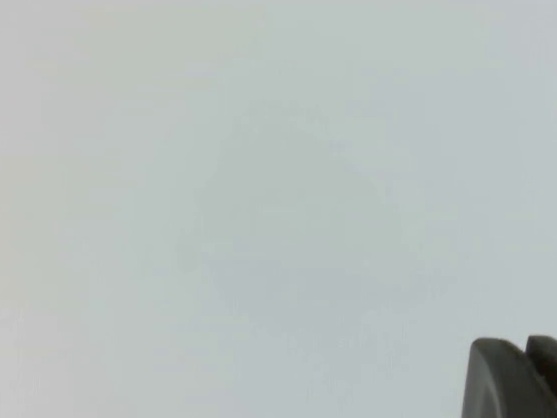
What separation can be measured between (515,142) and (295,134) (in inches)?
4.77

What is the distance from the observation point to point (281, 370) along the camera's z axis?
13.54 inches

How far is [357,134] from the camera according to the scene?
0.339 m

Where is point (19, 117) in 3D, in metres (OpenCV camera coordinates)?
(-0.147, -0.052, 0.347)

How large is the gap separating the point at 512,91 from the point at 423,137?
0.176ft

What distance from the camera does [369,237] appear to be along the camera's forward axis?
0.340 m

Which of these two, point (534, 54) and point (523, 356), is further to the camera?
point (534, 54)

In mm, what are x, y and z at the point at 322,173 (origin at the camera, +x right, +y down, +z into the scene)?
(25, -20, 341)

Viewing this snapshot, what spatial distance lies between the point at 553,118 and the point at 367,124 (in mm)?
101

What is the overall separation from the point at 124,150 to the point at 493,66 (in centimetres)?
21.0

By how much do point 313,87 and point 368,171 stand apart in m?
0.056

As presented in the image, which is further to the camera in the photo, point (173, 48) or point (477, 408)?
point (173, 48)

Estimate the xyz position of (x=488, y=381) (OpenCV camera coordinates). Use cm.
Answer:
(3.4, 2.8, 9.7)

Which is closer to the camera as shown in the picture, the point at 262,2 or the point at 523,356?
the point at 523,356

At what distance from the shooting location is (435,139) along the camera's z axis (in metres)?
0.338

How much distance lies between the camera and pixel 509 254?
33.7cm

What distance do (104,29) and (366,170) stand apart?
0.167 metres

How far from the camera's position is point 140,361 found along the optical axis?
1.139 feet

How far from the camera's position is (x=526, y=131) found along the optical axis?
13.24 inches

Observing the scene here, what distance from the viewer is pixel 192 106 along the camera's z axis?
0.343 meters

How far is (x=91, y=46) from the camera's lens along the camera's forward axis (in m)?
0.344
